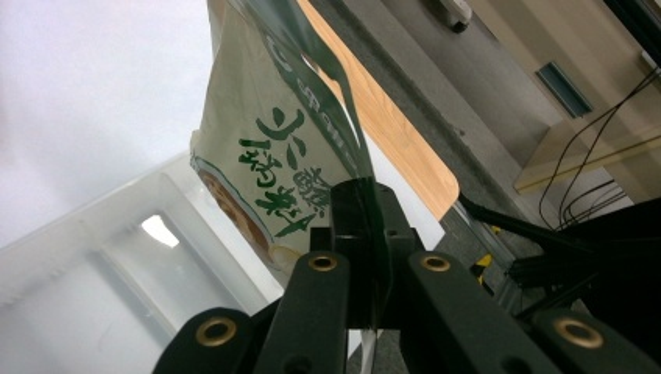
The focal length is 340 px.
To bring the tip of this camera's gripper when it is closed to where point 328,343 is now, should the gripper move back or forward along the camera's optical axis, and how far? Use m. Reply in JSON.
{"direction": "back", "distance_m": 0.062}

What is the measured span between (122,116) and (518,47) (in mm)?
1274

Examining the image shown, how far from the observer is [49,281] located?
0.721 feet

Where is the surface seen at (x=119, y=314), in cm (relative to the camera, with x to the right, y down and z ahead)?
(-14.3, 8.7, 22.9)

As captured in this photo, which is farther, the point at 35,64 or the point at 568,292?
the point at 568,292

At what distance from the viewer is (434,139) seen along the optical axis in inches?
52.55

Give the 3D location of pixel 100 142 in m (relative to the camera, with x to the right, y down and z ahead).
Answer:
(-0.178, -0.034, 0.262)

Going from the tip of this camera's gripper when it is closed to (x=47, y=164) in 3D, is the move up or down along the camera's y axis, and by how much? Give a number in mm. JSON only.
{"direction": "up", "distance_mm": 22}

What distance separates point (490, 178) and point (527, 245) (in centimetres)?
30.5

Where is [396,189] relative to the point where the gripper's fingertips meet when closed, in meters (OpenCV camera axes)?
(0.065, -0.003, 0.260)

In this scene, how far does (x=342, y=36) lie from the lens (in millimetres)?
1319

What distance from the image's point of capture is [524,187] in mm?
1377

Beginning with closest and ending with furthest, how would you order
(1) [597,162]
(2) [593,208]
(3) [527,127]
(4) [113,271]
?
(4) [113,271] → (1) [597,162] → (2) [593,208] → (3) [527,127]

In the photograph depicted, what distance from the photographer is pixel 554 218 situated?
1.426 m

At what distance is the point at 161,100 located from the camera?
0.294 meters

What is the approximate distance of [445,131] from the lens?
1377 millimetres

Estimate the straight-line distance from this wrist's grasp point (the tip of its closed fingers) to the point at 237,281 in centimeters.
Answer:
18.5

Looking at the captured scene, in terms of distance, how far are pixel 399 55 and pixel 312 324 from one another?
1516mm

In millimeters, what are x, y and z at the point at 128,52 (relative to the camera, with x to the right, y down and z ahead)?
(-178, -119, 297)

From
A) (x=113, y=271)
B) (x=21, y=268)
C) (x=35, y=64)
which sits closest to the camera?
(x=21, y=268)

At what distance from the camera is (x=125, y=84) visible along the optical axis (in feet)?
0.937

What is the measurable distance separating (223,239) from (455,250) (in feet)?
3.580

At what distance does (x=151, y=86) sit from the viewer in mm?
295

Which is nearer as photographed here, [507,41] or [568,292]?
[568,292]

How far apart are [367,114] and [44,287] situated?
342 millimetres

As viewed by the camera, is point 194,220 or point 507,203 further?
point 507,203

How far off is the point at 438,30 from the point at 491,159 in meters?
0.677
